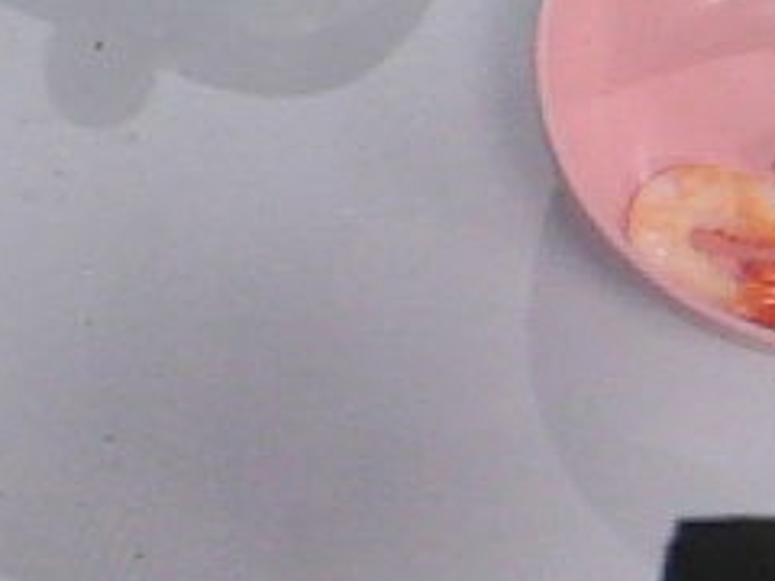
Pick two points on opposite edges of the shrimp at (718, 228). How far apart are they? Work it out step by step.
Actual size ≈ 3.4 cm
Endpoints: (641, 190), (769, 254)
Size in pixels = sqrt((769 - 641)^2 + (254 - 190)^2) = 143 px
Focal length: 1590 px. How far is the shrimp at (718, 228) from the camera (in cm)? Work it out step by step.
Distance = focal length * actual size / size in pixels = 1590 * 3.4 / 143 = 37.8 cm
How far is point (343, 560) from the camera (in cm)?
37.7
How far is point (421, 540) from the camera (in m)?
0.378
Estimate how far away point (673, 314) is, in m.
0.394
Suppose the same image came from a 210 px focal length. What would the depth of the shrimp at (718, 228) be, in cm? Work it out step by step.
Distance = focal length * actual size / size in pixels = 210 * 3.4 / 143 = 5.0 cm
